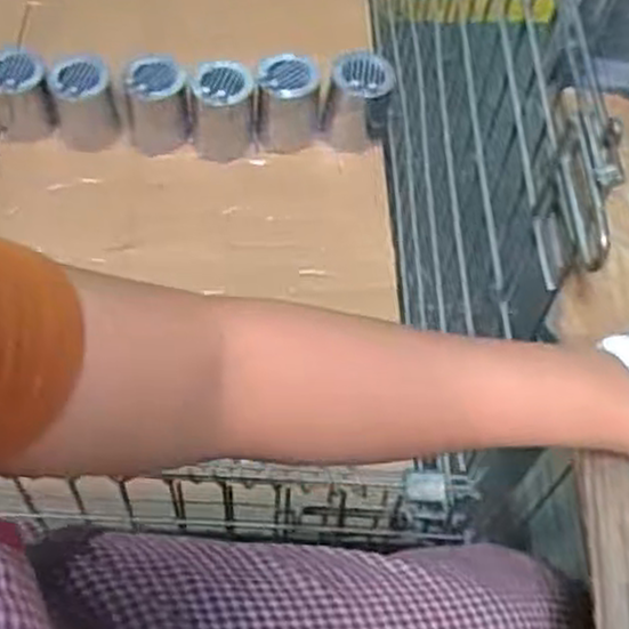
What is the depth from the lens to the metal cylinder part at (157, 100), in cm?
129.1
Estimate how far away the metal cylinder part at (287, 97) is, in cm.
127.6
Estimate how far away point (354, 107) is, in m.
1.242
